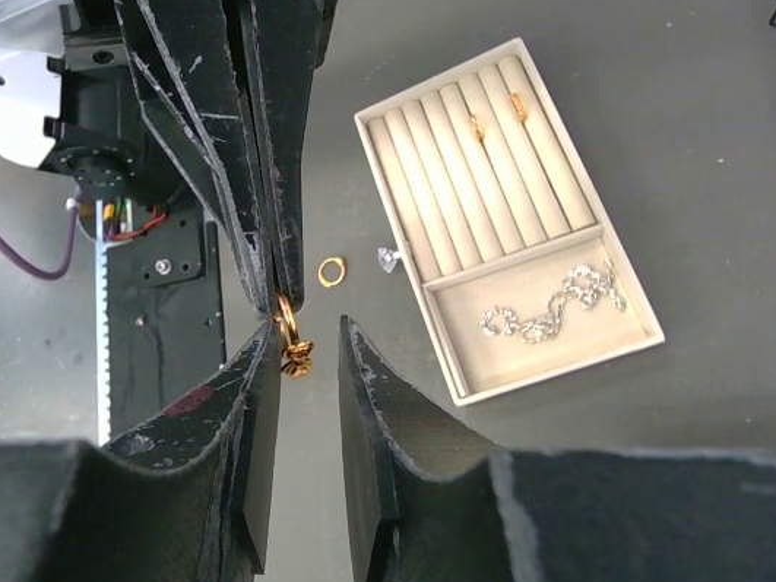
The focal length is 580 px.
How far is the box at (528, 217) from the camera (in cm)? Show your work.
Actual size ≈ 13.4 cm
Edge pixels: (408, 275), (594, 187)
Apparent size = √((594 − 408)² + (275 − 187)²) = 206 px
Distance from the camera = focal length × actual size ÷ apparent size = 580 × 13.4 ÷ 206 = 37.7 cm
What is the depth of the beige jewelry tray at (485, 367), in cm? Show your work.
Actual size ≈ 13.3 cm
Edge pixels: (403, 258), (593, 188)
Apparent size = √((593 − 403)² + (258 − 188)²) = 202 px
Distance from the camera = focal length × actual size ÷ apparent size = 580 × 13.3 ÷ 202 = 38.2 cm
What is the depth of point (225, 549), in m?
0.07
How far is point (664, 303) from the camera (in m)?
0.36
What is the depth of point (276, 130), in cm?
13.2
